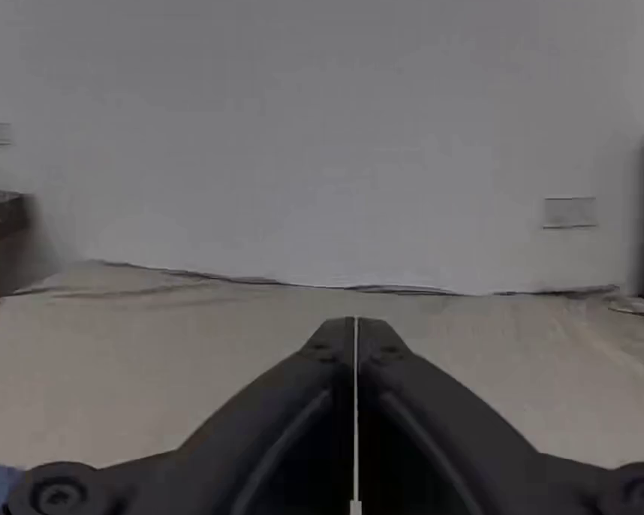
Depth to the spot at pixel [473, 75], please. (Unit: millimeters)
1068 millimeters

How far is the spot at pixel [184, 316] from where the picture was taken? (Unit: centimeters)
117.9 centimeters

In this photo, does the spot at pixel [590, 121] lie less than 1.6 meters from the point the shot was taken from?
Yes

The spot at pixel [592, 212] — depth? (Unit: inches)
44.9 inches

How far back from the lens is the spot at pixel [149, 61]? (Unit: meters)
1.217 meters

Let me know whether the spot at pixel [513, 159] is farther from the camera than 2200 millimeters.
No

